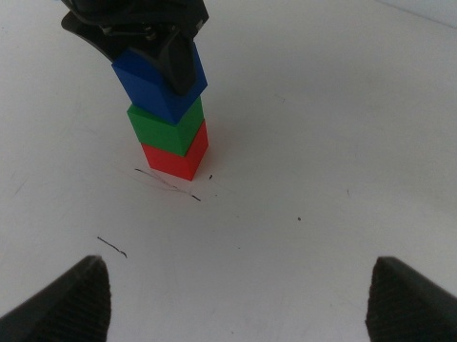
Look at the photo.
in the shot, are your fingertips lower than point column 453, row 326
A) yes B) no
B
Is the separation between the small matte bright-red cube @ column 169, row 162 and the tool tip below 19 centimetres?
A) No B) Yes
A
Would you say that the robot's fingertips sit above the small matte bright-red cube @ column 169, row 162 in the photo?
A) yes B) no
B
